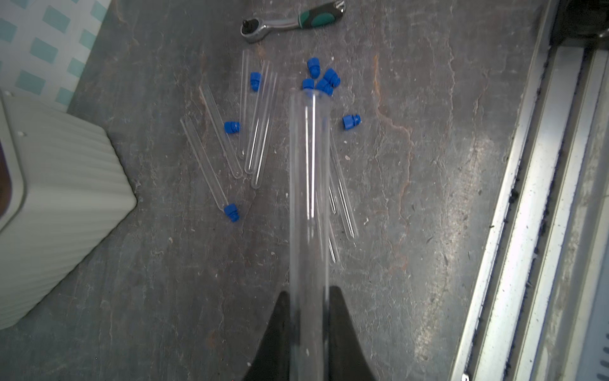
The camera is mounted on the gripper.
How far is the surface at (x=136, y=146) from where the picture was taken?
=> Seen from the camera, the surface at (x=136, y=146) lies at a depth of 35.1 centimetres.
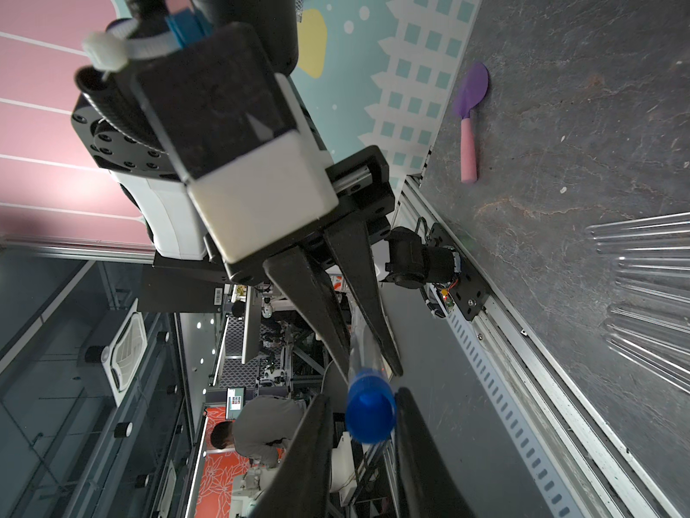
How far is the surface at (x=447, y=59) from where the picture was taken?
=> Seen from the camera, the surface at (x=447, y=59) lies at a depth of 61.6 centimetres.
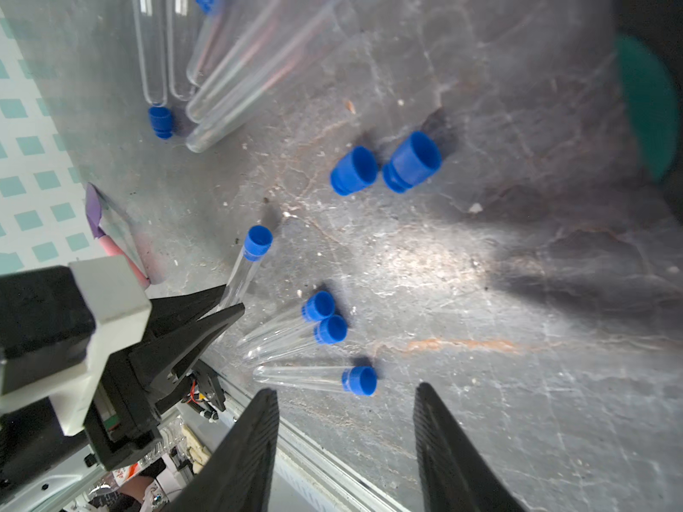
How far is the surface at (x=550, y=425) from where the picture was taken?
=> Seen from the camera, the surface at (x=550, y=425) lies at a depth of 12.2 centimetres.
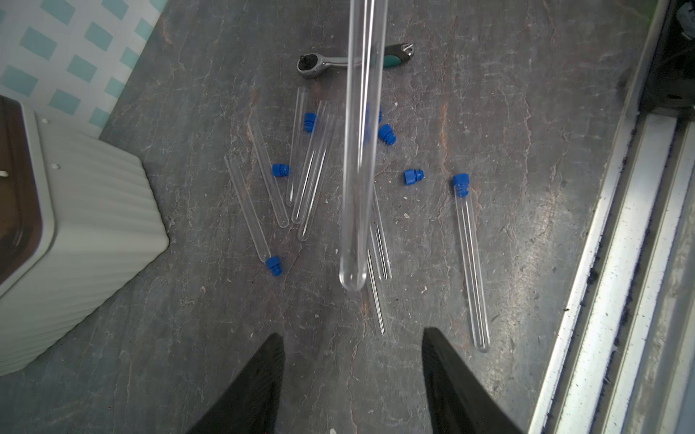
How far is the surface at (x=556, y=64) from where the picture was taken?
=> Seen from the camera, the surface at (x=556, y=64) lies at a depth of 25.8 centimetres.
